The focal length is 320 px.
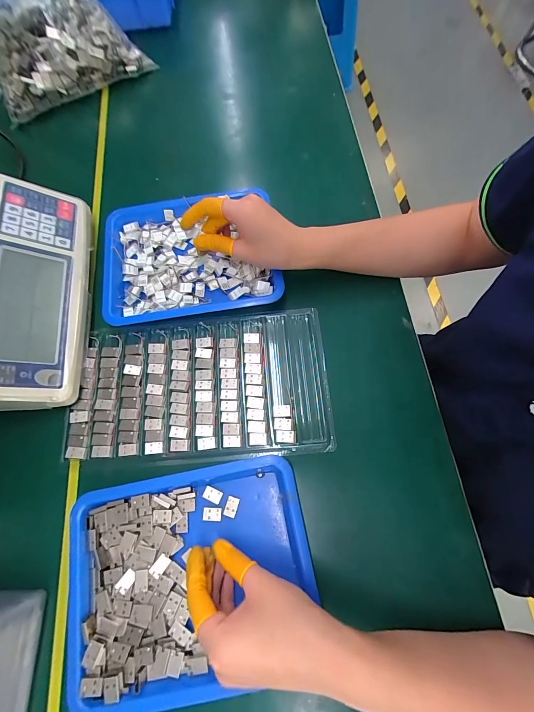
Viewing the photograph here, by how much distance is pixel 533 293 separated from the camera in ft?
0.727

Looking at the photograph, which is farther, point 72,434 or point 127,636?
point 72,434

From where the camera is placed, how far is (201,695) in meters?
0.253

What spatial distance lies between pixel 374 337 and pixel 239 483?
225mm

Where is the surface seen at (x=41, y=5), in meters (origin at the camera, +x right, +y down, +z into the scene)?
(-0.334, -0.520, 0.470)

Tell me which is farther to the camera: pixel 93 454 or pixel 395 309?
pixel 395 309

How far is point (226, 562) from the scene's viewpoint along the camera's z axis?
26.6 centimetres

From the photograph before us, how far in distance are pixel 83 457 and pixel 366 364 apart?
33.1 cm

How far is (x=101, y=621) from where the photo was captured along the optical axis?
280mm

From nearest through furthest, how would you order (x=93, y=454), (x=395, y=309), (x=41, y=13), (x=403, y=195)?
(x=93, y=454) → (x=395, y=309) → (x=41, y=13) → (x=403, y=195)

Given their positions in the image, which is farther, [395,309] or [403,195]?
[403,195]

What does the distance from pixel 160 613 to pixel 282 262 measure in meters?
0.358

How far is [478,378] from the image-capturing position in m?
0.254

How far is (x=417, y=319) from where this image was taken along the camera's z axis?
1174 millimetres

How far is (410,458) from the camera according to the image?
34.4 cm

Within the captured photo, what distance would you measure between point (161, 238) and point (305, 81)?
354 millimetres

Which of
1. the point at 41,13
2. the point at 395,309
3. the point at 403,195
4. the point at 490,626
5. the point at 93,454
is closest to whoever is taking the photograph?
the point at 490,626

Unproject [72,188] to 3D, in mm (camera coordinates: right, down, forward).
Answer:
(-373, -321, 609)

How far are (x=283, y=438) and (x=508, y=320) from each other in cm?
22.0

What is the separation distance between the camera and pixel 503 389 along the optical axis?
0.230 metres

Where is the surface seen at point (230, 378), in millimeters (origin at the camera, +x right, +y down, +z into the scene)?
(-41, 25, 357)

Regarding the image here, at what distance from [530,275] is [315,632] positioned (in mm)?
293

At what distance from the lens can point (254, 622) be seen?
222 millimetres
